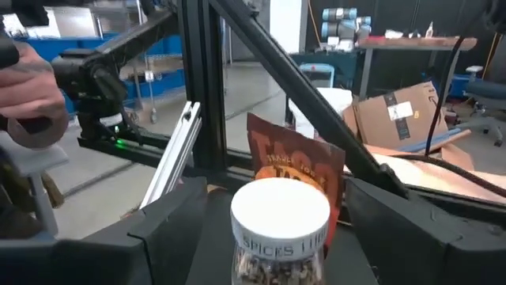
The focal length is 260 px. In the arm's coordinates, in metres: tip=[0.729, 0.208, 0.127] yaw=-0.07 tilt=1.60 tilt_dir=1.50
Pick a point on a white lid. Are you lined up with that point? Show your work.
White lid: at (280, 208)
Where the gripper would land if lowered straight down: (278, 210)
Error right in the picture ~ 0.001 m
Error up in the picture ~ 0.001 m
Picture right, in the arm's axes = (cos(yaw), sin(yaw)) = (cos(-0.07), sin(-0.07)) = (0.998, -0.070)
Picture up, in the arm's axes = (-sin(yaw), cos(yaw)) = (0.070, 0.998)
Move = error right * picture right + error up * picture up = 0.001 * (0.998, -0.070) + 0.001 * (0.070, 0.998) = (0.001, 0.001) m
Goal = tip + move = (0.729, 0.208) + (0.001, 0.001) = (0.730, 0.209) m
Length of the move = sqrt(0.001**2 + 0.001**2) = 0.001 m
Lined up (within 0.02 m)? 0.001 < 0.02, so yes
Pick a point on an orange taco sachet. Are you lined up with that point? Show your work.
Orange taco sachet: at (292, 157)
Where the gripper would land if lowered straight down: (278, 210)
Error right in the picture ~ 0.014 m
Error up in the picture ~ 0.057 m
Picture right, in the arm's axes = (cos(yaw), sin(yaw)) = (cos(-0.07), sin(-0.07)) = (0.998, -0.070)
Picture up, in the arm's axes = (-sin(yaw), cos(yaw)) = (0.070, 0.998)
Move = error right * picture right + error up * picture up = 0.014 * (0.998, -0.070) + 0.057 * (0.070, 0.998) = (0.018, 0.056) m
Goal = tip + move = (0.729, 0.208) + (0.018, 0.056) = (0.747, 0.264) m
Length of the move = sqrt(0.018**2 + 0.056**2) = 0.059 m
Lined up (within 0.02 m)? 0.059 >= 0.02, so no
